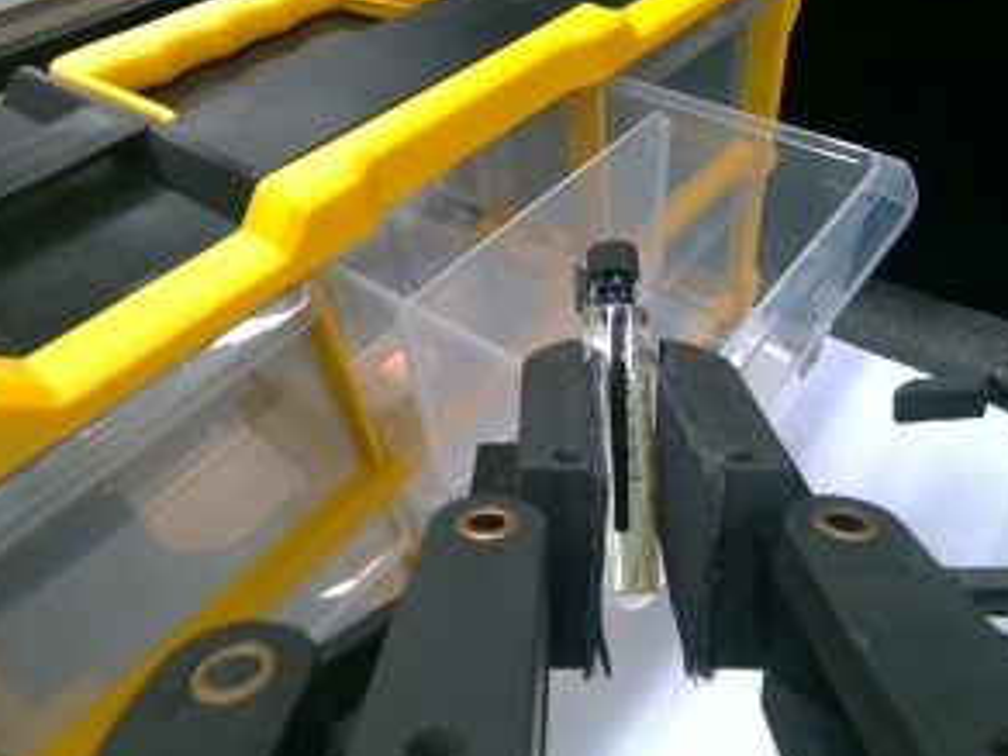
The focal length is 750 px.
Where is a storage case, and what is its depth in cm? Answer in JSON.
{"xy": [181, 464], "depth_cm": 18.3}
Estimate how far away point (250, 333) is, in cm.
16.9
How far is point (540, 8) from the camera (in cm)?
23.5
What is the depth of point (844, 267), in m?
0.190
